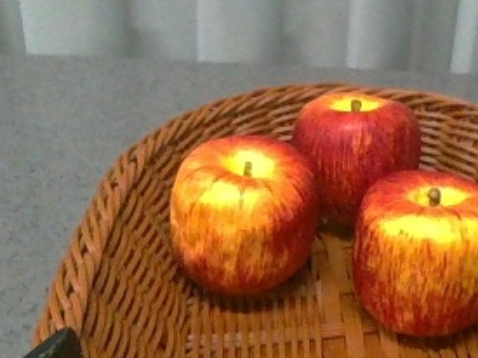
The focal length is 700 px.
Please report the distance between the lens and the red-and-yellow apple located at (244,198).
approx. 292 mm
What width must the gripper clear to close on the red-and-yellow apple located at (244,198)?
approx. 64 mm
